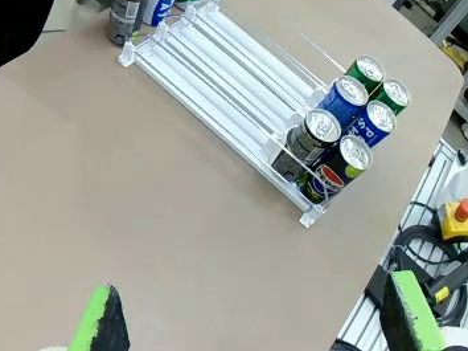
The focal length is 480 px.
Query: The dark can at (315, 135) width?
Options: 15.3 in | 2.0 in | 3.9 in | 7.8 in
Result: 2.0 in
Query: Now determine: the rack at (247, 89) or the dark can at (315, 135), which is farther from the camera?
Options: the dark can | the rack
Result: the rack
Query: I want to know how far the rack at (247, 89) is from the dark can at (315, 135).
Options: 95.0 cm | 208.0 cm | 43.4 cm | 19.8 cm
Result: 19.8 cm
